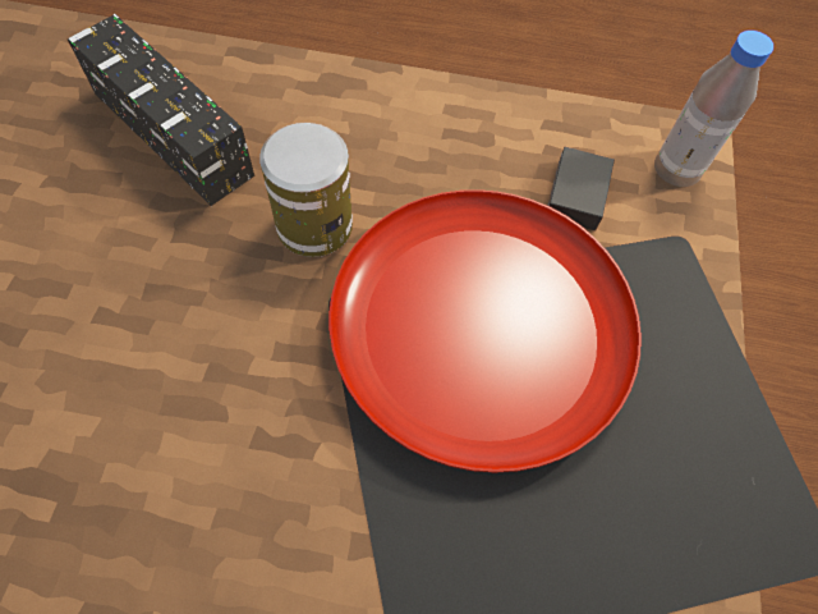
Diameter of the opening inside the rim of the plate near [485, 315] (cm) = 27.1
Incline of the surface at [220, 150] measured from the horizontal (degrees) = 90
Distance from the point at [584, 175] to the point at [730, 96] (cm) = 14.4
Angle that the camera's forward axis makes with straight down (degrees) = 28
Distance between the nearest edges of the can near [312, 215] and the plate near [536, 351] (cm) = 1.9
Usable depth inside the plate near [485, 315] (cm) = 2.5
